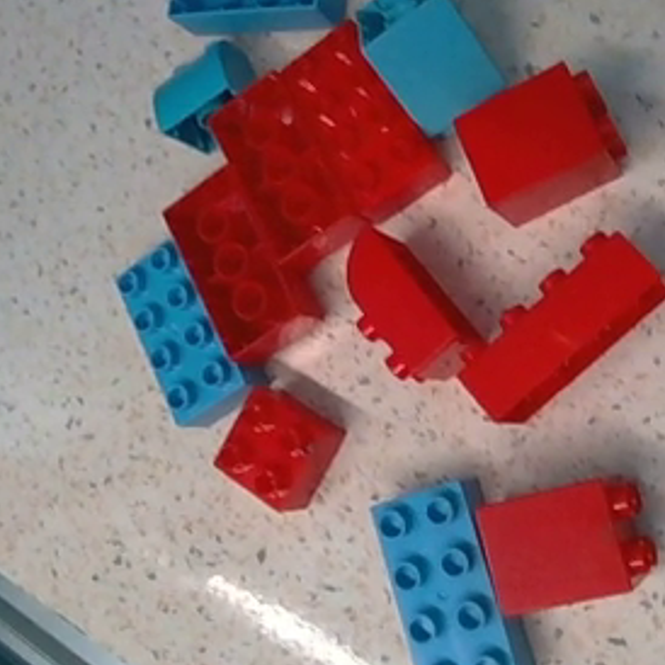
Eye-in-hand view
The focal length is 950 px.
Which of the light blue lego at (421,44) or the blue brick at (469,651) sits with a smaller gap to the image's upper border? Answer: the light blue lego
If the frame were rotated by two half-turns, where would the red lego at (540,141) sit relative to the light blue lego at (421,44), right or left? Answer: right
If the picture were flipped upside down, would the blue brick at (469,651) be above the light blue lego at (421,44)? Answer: yes
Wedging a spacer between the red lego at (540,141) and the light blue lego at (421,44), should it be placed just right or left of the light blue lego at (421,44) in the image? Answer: right
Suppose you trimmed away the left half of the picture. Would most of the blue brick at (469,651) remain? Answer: yes
